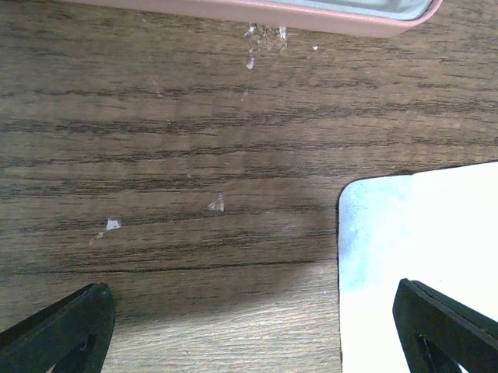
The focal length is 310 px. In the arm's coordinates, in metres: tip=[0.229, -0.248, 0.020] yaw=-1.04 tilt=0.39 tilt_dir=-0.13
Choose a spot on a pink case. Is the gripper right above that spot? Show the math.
Pink case: pixel (329, 25)
Where the gripper would land: (244, 280)
Offset right in the picture ~ 0.027 m
Offset up in the picture ~ 0.086 m
Picture right, in the arm's axes = (cos(yaw), sin(yaw)) = (cos(-1.04), sin(-1.04)) = (0.506, -0.862)
Picture up, in the arm's axes = (-sin(yaw), cos(yaw)) = (0.862, 0.506)
Move = offset right * picture right + offset up * picture up = 0.027 * (0.506, -0.862) + 0.086 * (0.862, 0.506) = (0.088, 0.020) m
New position = tip + move = (0.229, -0.248) + (0.088, 0.020) = (0.317, -0.228) m
Length of the move = sqrt(0.088**2 + 0.020**2) = 0.090 m
Lined up (within 0.02 m)? 0.090 >= 0.02, so no
